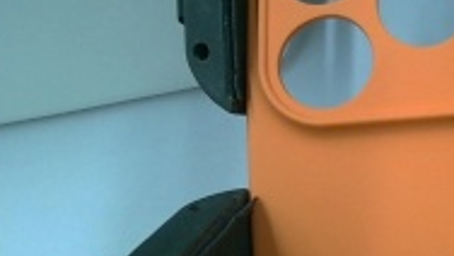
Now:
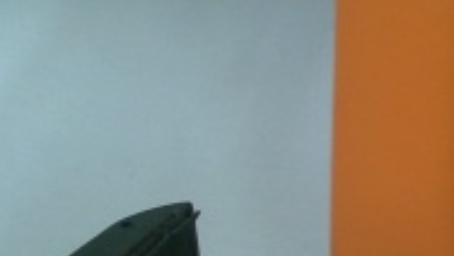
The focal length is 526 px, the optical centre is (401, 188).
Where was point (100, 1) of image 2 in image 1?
[32, 162]
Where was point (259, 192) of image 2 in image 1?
out of view
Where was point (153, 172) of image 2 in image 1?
out of view
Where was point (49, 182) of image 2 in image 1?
out of view
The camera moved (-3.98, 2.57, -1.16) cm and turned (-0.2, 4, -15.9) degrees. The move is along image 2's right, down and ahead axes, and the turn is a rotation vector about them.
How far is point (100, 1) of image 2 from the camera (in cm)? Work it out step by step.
In image 1: (32, 162)
Lens distortion: too large to triangulate
Estimated depth: about 24.7 cm
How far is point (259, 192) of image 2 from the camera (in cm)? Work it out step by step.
In image 1: out of view, so can't triangulate
Estimated depth: about 19.9 cm
